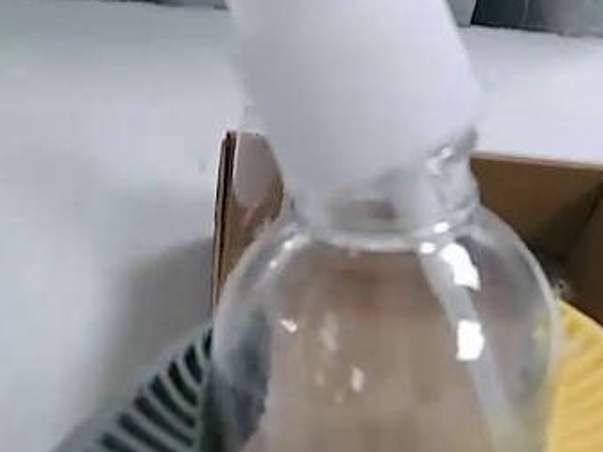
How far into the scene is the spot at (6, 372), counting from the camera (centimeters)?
That's 27.9 centimeters.
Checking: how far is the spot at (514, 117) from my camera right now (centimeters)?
42.4 centimeters.
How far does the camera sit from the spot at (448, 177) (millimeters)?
Close to 88 millimeters.
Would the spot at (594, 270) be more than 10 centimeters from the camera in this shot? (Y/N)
Y
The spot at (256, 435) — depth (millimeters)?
Roughly 101 millimeters.
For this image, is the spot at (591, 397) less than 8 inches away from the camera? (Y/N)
Y
